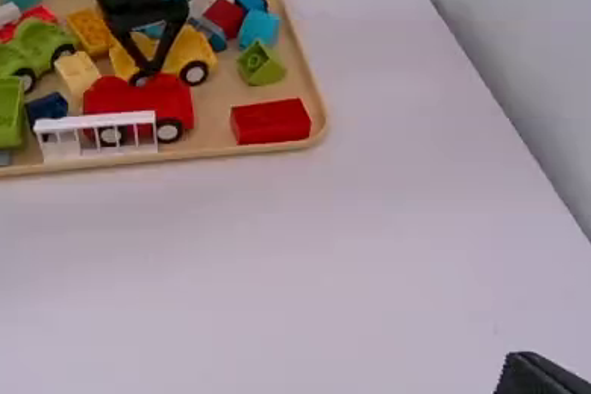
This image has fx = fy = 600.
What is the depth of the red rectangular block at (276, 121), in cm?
52.1
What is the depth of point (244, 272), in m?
0.443
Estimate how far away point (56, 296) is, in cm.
42.5
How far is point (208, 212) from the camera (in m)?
0.477
